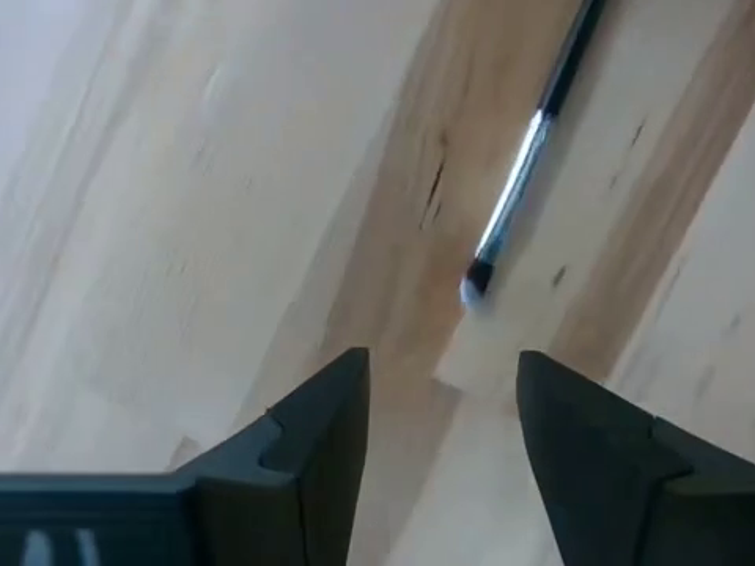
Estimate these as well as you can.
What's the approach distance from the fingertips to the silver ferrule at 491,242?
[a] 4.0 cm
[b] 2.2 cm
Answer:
a
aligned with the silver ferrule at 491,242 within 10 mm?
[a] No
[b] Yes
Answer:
a
